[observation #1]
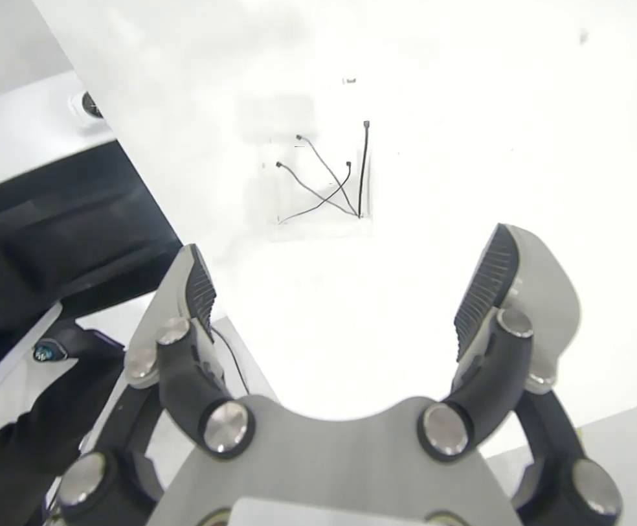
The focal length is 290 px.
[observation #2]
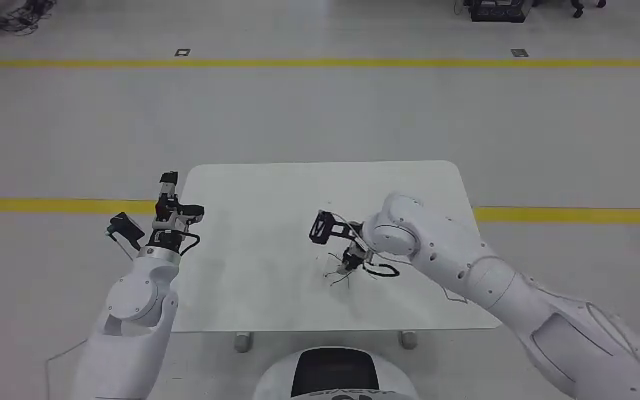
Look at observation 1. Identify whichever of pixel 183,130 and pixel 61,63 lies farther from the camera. pixel 61,63
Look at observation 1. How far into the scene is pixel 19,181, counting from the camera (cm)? 57.8 centimeters
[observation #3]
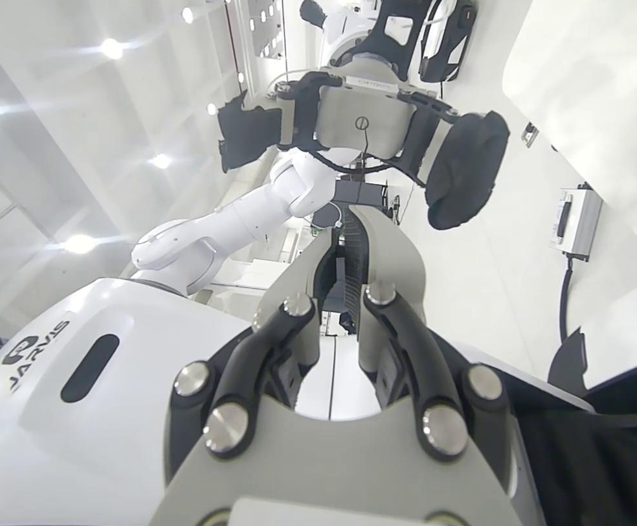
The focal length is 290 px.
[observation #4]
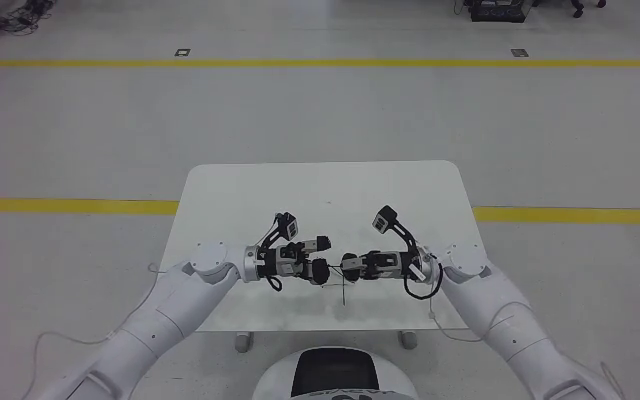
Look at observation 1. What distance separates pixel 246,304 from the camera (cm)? 32.8 centimeters
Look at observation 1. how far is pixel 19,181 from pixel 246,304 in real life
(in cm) 58.5 centimeters
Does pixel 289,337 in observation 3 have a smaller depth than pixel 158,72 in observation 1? yes
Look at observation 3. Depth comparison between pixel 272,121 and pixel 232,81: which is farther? pixel 232,81
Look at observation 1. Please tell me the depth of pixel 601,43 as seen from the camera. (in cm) 21.0 centimeters
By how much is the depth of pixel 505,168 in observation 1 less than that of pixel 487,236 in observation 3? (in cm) 150.1 centimeters
